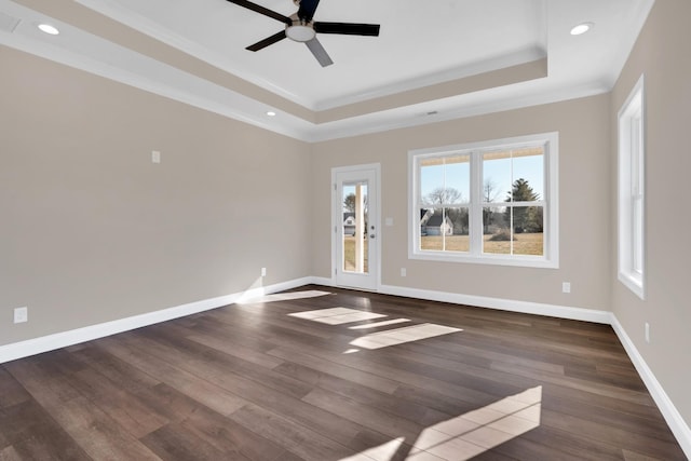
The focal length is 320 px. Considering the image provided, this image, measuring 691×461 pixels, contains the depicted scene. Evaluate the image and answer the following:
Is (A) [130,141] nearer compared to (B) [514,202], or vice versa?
(A) [130,141]

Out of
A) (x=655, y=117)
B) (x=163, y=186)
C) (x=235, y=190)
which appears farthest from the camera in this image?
(x=235, y=190)

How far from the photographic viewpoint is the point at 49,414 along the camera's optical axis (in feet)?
6.43

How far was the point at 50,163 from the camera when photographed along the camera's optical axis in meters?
2.91

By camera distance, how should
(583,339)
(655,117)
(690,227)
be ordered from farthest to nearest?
1. (583,339)
2. (655,117)
3. (690,227)

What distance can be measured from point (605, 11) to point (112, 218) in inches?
187

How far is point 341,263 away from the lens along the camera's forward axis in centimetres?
569

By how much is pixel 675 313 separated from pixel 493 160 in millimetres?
2929

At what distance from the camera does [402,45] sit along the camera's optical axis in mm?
3350

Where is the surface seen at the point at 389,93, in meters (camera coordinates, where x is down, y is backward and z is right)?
(-1.91, -4.40, 0.61)

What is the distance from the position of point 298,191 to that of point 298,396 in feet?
13.2

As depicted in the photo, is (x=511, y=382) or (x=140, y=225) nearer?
(x=511, y=382)

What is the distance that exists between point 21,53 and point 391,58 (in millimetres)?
3481

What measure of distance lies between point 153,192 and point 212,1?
6.92 feet

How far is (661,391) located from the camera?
6.49 ft

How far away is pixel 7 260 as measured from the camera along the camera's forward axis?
2672mm

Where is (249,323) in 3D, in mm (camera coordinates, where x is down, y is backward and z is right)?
(1081, -3680, -1113)

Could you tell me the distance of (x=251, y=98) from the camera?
13.4 ft

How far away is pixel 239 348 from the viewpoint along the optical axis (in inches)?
117

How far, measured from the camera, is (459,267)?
4.53 metres

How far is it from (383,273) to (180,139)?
11.4 feet

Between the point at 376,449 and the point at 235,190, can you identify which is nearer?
the point at 376,449

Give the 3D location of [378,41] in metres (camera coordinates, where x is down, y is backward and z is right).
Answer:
(-1.96, -3.27, 0.34)
